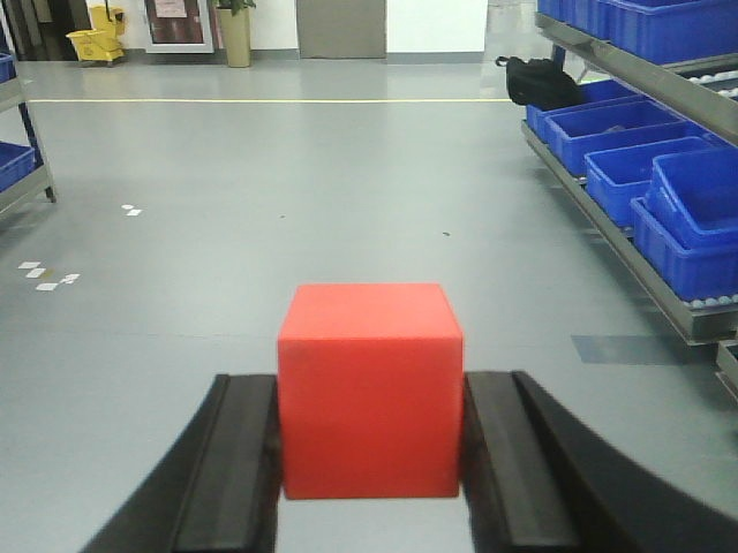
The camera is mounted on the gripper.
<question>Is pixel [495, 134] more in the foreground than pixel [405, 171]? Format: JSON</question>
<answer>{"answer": false}</answer>
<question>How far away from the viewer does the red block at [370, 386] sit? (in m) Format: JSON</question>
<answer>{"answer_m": 0.11}</answer>
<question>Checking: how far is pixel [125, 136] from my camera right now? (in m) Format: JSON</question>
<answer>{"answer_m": 3.55}</answer>
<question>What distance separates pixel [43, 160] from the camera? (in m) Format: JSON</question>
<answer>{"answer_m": 2.57}</answer>
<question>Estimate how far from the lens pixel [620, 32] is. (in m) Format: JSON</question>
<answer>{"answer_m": 1.87}</answer>
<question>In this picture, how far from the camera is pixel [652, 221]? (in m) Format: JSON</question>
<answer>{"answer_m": 1.62}</answer>
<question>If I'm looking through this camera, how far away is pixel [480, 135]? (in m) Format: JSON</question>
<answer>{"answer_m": 3.46}</answer>
